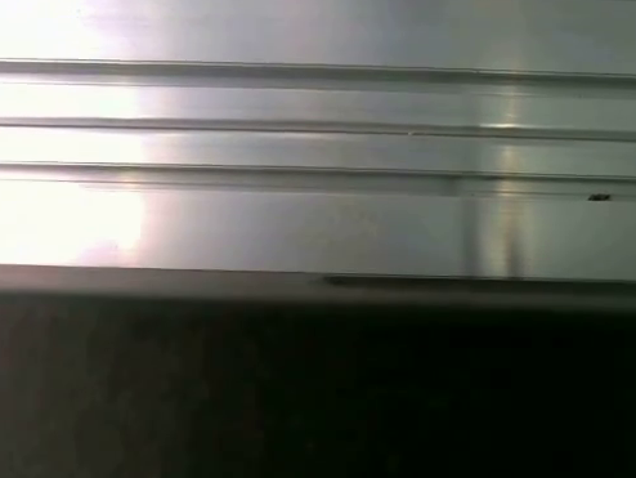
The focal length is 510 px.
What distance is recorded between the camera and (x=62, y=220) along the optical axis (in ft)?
0.669

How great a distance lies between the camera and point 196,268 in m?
0.205

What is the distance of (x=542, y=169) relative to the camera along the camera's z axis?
7.93 inches

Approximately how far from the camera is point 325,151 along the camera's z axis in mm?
202

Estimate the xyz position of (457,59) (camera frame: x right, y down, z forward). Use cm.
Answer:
(5.4, -7.0, 19.9)

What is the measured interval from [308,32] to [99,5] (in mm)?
82

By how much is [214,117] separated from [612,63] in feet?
0.516

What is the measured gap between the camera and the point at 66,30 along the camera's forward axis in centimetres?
20.0

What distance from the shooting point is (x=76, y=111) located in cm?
20.1

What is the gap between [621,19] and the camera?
7.82 inches

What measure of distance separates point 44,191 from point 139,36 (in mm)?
72

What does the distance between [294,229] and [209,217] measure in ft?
0.112

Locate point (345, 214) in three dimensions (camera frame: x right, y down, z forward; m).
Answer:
(0.011, -0.010, 0.203)

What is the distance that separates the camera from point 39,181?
204 mm

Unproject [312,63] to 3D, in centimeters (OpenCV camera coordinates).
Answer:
(-0.2, -6.8, 20.0)

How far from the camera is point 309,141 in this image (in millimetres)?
202

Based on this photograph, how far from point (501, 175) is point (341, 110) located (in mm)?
68

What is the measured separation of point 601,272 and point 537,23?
10.1 centimetres
